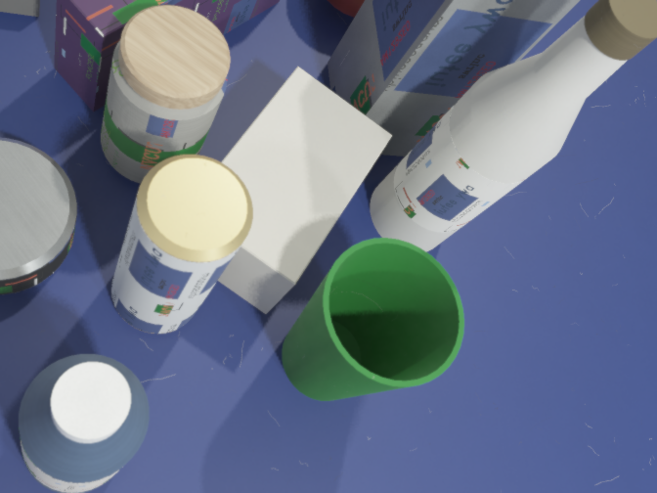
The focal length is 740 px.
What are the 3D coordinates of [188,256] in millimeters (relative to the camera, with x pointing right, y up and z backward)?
(-61, -4, -324)

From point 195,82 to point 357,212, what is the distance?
0.173 meters

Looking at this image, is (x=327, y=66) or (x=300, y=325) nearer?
(x=300, y=325)

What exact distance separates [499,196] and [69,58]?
27.3cm

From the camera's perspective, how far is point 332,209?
1.445 feet

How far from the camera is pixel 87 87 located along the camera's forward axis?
459 mm

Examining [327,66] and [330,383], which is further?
[327,66]

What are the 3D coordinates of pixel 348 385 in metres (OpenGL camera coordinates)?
(0.010, -0.073, -0.390)

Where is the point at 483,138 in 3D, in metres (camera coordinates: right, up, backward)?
(0.083, 0.058, -0.399)

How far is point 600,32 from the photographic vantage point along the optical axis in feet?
1.097

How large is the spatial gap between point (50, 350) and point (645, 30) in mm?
344

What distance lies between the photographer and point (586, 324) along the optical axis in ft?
1.815

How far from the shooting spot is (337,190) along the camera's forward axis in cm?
44.6

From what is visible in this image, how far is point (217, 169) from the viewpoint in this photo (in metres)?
0.341

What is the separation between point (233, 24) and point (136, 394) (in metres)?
0.303

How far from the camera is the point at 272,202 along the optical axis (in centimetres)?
42.8

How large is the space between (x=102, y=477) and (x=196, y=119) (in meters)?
0.190

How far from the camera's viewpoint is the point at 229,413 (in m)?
0.438

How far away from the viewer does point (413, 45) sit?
42.6 cm

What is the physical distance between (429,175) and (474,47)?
0.254ft
